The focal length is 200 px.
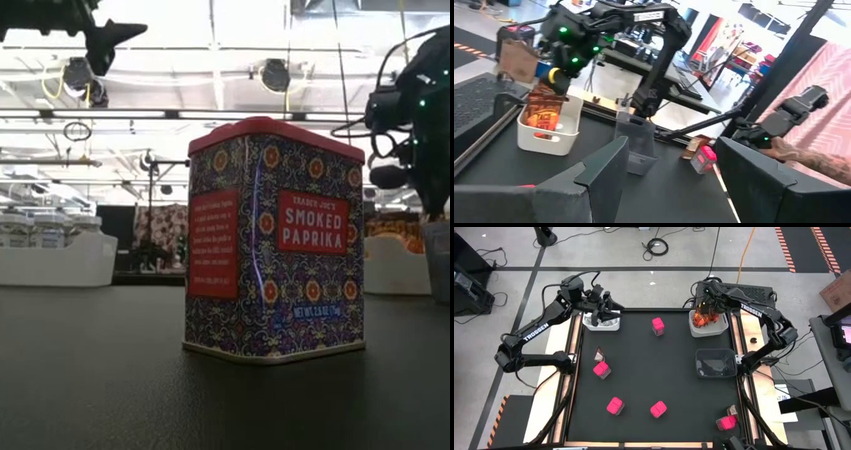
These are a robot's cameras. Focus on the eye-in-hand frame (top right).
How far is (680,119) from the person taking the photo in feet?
3.484

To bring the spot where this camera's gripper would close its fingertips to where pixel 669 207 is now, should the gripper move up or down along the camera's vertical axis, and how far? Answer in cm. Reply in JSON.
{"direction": "down", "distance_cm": 23.7}

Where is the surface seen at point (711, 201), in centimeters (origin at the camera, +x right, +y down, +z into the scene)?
(18.1, 27.9, 63.6)

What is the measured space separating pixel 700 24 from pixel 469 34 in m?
3.292

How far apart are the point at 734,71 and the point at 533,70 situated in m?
3.060

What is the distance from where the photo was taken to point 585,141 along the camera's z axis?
0.617 m

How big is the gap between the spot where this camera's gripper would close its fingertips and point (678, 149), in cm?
70.9

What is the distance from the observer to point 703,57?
3.621 meters

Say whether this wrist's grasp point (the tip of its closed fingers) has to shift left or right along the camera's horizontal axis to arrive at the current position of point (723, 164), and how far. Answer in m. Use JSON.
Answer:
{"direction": "right", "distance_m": 0.023}

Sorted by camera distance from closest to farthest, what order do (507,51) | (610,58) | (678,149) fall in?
(678,149) → (610,58) → (507,51)

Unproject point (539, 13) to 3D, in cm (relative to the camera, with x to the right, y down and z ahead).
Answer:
(-221.7, -192.5, 384.0)

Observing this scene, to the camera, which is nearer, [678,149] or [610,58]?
[678,149]

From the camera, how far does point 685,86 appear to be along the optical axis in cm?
120.9

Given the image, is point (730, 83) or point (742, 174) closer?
point (742, 174)

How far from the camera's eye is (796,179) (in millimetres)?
62

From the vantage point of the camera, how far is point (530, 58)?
6.865ft

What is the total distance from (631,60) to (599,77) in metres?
2.102

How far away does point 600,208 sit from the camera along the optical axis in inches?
2.60

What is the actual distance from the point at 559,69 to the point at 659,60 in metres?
0.321

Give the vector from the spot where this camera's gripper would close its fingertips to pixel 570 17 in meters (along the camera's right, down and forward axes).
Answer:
(-0.175, -0.210, 0.285)

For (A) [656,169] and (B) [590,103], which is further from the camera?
(B) [590,103]

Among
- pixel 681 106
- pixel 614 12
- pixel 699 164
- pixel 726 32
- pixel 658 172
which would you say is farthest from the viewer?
pixel 726 32

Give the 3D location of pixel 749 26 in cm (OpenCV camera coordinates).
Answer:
(151.4, -137.5, 316.5)

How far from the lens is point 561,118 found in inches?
25.35

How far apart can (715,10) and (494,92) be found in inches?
131.71

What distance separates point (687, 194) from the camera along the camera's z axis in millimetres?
614

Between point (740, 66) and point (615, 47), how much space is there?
298.6 cm
